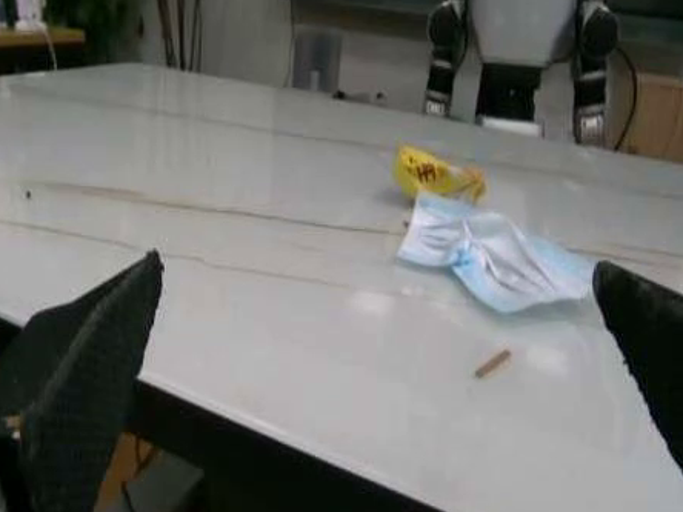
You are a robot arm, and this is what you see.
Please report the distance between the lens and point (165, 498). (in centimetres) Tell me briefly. Depth: 114.4 centimeters.
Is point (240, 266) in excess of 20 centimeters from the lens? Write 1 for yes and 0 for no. 1
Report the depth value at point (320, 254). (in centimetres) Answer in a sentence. Its depth is about 38.2 centimeters.
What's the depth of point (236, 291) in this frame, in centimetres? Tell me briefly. 32.0 centimeters.
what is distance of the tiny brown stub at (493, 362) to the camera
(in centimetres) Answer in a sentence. The tiny brown stub at (493, 362) sits about 28.7 centimeters away.
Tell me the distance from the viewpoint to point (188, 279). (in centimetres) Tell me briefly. Maybe 32.5 centimeters.
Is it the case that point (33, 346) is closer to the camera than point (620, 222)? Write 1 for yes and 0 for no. 1
